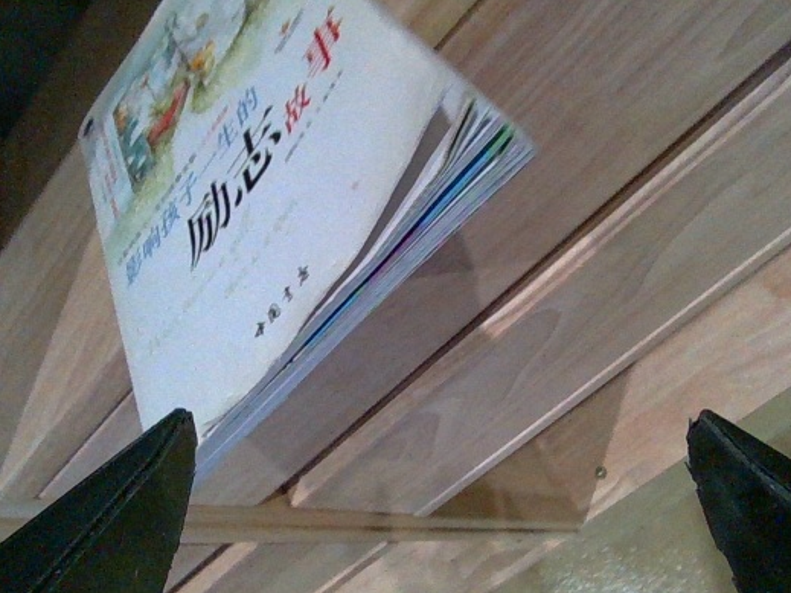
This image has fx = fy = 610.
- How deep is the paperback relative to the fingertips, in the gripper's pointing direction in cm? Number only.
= 8.7
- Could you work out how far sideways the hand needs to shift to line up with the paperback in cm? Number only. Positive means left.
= 3.8
